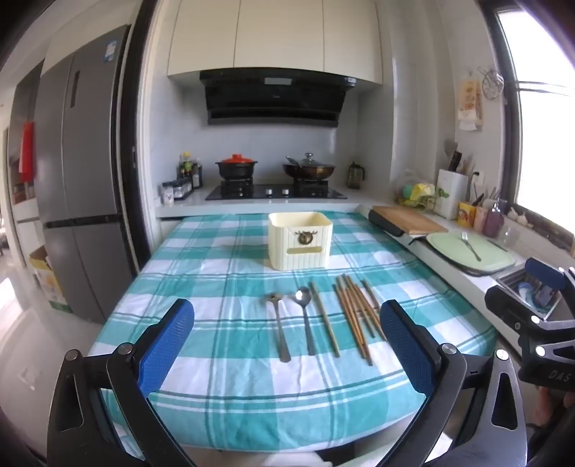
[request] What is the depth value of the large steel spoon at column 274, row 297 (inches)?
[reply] The large steel spoon at column 274, row 297 sits about 19.1 in away.
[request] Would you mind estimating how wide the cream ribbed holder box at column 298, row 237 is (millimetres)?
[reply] Around 168 mm across.
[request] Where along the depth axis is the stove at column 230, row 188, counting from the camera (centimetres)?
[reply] Close to 121.4 cm.
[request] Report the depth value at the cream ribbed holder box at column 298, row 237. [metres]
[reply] 0.568 m from the camera.
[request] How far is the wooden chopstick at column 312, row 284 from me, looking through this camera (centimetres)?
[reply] About 53.3 cm.
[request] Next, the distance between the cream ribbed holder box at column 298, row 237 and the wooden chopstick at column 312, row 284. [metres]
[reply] 0.125 m
